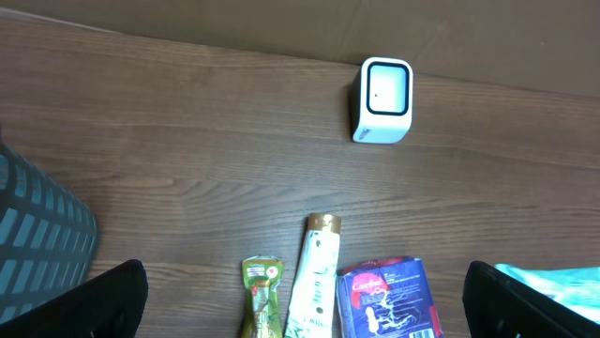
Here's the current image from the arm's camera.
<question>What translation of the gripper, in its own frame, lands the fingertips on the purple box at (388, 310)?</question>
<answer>0.114 metres right, 0.267 metres down, 0.205 metres forward.</answer>
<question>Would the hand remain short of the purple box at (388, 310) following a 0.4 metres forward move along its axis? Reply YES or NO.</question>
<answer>NO.</answer>
